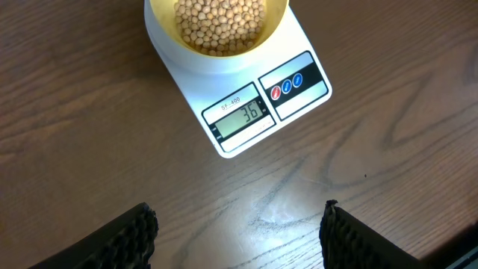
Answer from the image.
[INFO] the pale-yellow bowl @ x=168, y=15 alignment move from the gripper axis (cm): 6.7 left, 7.3 up
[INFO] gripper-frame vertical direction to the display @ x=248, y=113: down
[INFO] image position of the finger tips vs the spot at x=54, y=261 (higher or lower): higher
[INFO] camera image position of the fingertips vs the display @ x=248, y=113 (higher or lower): lower
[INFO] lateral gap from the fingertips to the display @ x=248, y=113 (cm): 0.9 right
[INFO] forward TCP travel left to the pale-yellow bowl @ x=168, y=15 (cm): 17.9
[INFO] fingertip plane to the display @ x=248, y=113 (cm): 18.3
